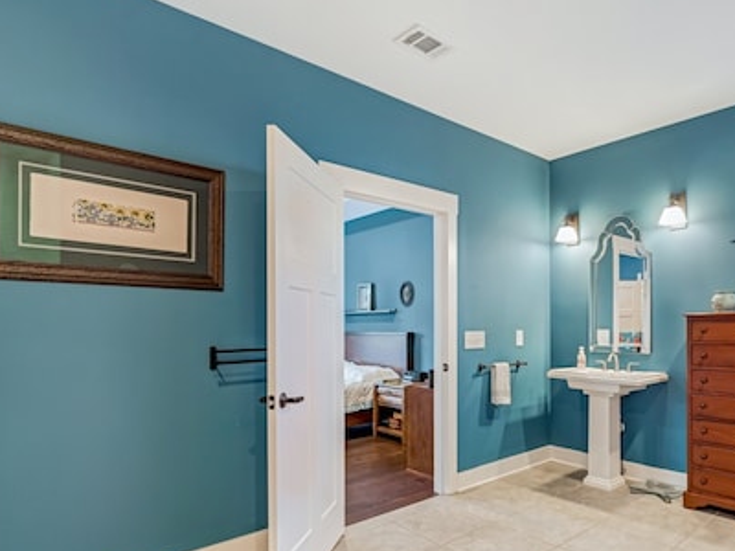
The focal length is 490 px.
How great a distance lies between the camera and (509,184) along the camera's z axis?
4146 mm

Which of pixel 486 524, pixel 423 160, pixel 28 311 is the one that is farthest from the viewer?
pixel 423 160

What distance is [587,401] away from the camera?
12.9ft

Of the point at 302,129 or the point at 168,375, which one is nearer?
the point at 168,375

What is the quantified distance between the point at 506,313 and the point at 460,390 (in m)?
0.83

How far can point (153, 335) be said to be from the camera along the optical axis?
2511 millimetres

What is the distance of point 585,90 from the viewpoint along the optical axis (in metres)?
3.17

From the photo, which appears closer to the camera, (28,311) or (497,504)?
(28,311)

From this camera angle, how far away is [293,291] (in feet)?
7.90

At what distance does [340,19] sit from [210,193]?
1.12 metres

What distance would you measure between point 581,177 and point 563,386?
74.9 inches

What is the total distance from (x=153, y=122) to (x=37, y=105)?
0.42 m

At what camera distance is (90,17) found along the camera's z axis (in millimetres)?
2520

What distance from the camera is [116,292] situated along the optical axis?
2459mm

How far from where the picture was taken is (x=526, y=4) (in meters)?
2.40

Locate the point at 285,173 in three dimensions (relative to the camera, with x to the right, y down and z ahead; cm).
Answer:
(-34, -45, 236)

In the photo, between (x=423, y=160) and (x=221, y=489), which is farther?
(x=423, y=160)

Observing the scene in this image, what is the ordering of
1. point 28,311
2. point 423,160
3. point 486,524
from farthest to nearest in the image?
point 423,160
point 486,524
point 28,311

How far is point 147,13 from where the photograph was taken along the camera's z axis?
265 centimetres

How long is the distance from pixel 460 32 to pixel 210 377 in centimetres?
225

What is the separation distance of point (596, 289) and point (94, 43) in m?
3.64

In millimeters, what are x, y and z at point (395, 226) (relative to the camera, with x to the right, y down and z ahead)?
(415, -598, 6246)

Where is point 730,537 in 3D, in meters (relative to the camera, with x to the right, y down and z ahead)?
(2.16, 1.56, 2.43)
